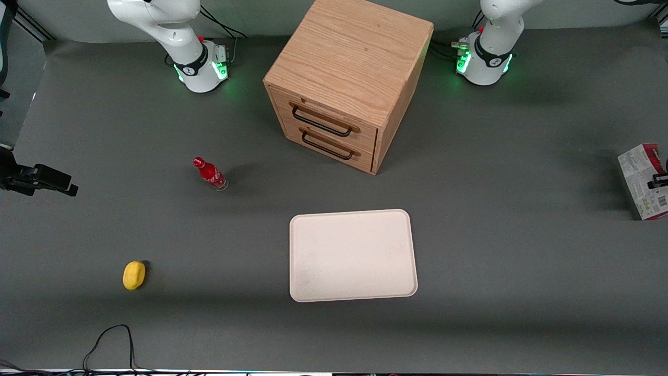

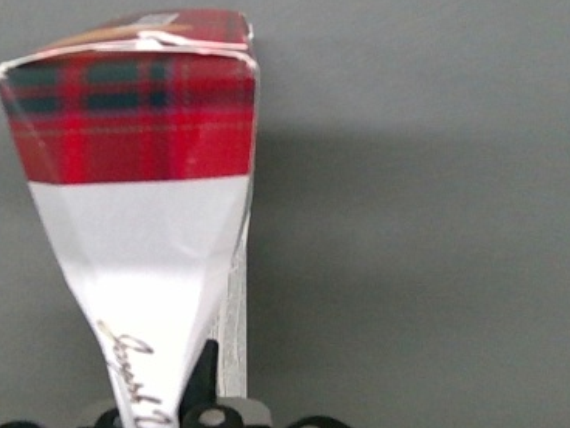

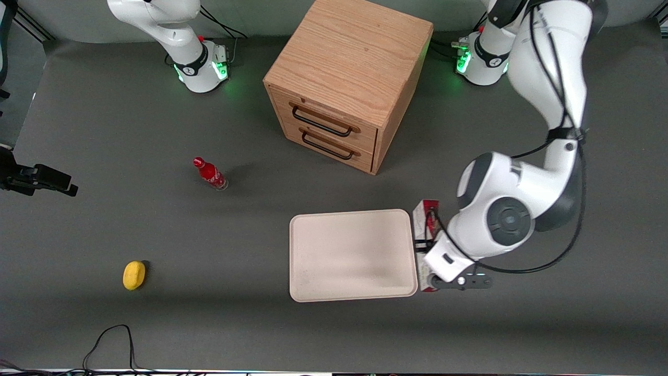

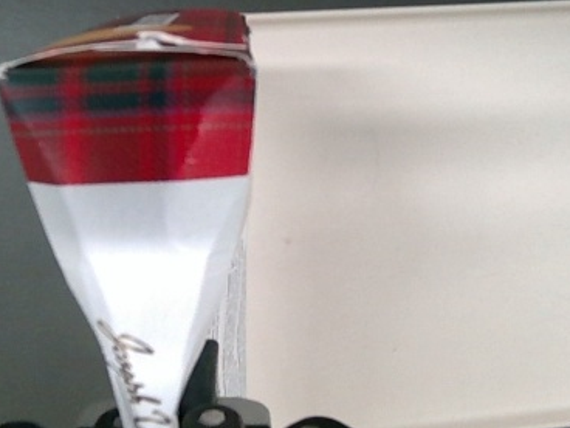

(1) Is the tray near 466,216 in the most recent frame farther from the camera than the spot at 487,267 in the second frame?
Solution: Yes
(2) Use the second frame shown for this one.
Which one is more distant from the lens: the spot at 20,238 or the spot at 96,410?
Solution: spot at 20,238
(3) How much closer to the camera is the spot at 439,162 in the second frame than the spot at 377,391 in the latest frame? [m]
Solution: 0.153
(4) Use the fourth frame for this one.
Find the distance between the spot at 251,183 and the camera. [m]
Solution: 0.346
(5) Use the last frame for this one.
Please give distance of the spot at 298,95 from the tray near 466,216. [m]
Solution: 0.129
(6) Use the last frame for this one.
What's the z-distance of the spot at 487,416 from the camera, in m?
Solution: 0.417
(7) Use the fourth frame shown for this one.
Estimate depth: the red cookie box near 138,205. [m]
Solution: 0.104
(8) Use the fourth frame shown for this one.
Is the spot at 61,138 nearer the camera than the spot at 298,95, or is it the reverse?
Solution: spot at 61,138
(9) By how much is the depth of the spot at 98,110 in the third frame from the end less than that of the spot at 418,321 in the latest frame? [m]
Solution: 0.289
